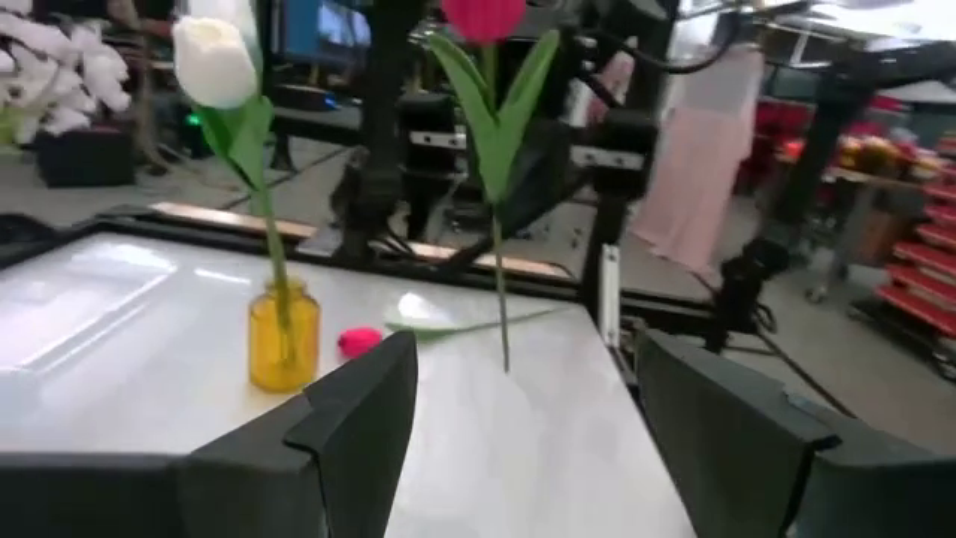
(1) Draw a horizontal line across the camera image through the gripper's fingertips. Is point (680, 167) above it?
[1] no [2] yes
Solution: [2]
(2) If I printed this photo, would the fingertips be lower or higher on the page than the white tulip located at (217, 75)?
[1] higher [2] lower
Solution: [2]
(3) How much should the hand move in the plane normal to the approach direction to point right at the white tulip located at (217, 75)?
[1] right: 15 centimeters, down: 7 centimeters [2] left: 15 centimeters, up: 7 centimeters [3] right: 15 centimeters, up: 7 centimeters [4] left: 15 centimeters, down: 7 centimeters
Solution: [2]
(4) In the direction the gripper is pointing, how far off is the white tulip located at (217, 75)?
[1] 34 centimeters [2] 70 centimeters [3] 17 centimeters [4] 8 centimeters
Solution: [3]
